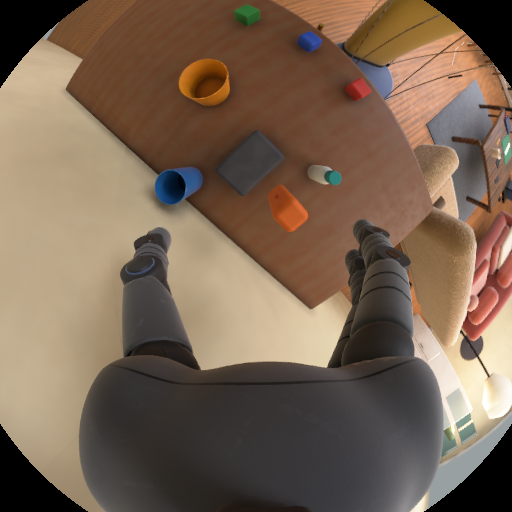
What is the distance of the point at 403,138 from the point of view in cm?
32.6

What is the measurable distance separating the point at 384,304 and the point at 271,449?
0.055m

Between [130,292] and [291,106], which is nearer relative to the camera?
[130,292]

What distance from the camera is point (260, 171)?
355mm

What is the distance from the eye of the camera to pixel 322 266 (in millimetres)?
534

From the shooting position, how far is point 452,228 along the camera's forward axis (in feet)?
1.447

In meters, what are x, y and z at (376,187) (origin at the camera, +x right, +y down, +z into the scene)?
(0.332, -0.189, 0.409)

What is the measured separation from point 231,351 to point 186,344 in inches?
8.35

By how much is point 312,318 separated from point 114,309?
0.579m

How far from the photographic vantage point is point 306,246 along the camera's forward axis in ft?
1.645

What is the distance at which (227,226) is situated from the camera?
0.474 meters

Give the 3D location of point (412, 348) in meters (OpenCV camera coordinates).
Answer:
(0.045, 0.027, 0.035)

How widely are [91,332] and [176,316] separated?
13.7 centimetres

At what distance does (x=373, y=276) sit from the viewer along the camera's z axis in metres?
0.072

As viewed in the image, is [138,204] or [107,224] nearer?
[107,224]

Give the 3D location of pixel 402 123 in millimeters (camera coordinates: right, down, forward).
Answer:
(1219, -1102, 897)

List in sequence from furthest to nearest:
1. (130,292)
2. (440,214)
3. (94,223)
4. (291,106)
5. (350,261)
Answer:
(440,214) > (291,106) > (94,223) > (350,261) > (130,292)

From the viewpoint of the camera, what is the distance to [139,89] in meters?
0.271

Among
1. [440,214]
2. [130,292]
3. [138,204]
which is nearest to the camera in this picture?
[130,292]

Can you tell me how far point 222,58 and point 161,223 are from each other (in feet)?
1.395

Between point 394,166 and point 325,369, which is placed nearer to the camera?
point 325,369

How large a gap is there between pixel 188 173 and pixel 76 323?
321 mm

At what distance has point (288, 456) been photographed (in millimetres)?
14
